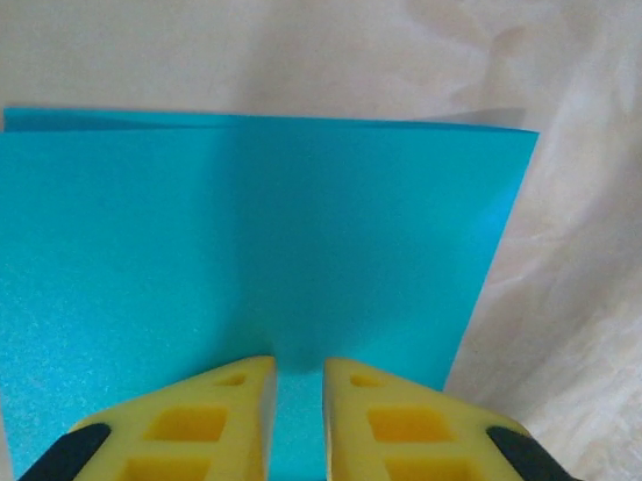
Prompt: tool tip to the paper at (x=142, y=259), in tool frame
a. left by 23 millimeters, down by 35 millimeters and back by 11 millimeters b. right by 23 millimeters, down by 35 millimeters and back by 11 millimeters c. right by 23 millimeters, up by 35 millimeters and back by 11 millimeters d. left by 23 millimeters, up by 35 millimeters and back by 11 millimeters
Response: d

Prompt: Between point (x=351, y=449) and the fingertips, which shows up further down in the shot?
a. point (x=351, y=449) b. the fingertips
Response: a

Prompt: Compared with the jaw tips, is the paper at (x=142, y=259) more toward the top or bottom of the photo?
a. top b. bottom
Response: a

